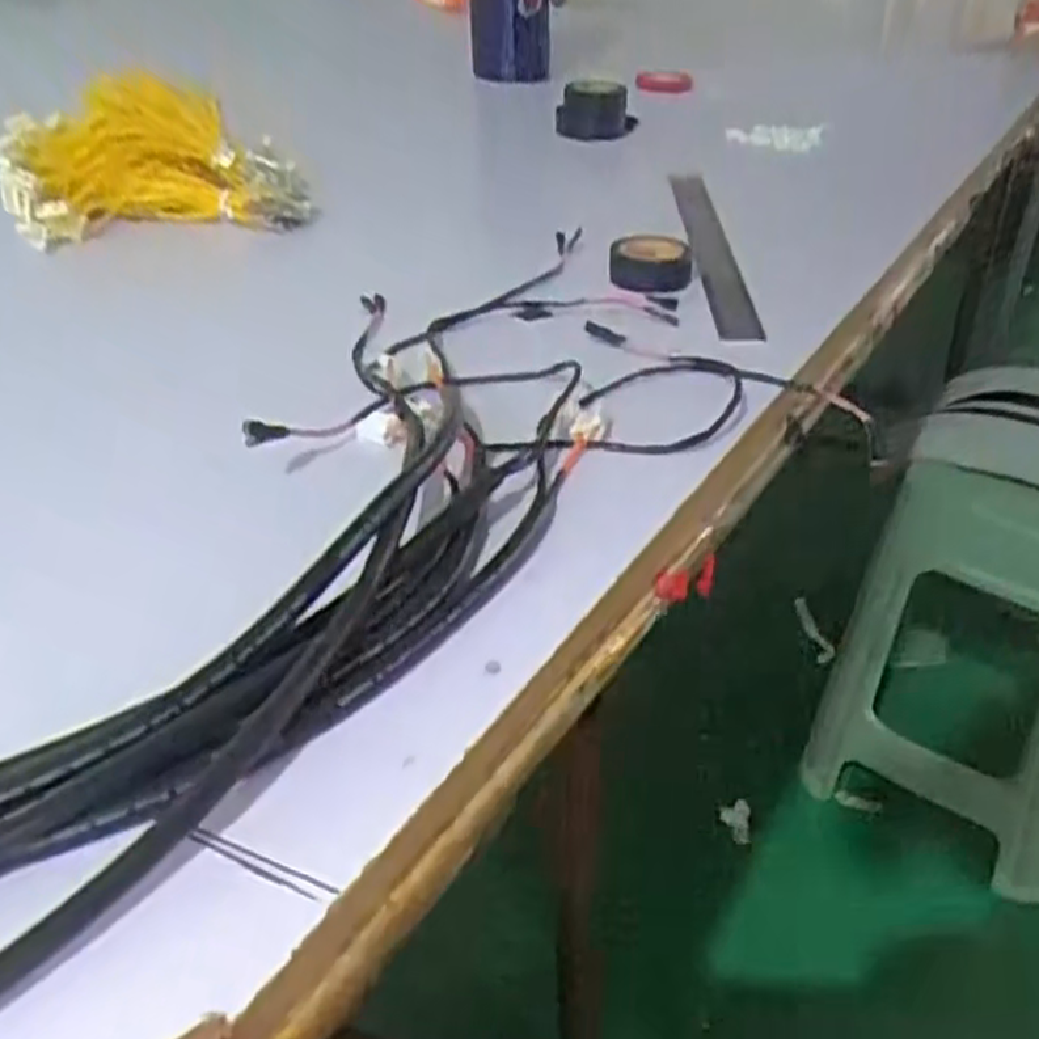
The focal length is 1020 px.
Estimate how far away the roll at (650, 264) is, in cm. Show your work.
Edge pixels: (609, 264), (692, 264)
Real size ≈ 4.8 cm
Apparent size = 692 − 609 = 83 px
Depth = focal length × real size / apparent size = 1020 × 4.8 / 83 = 59.0 cm
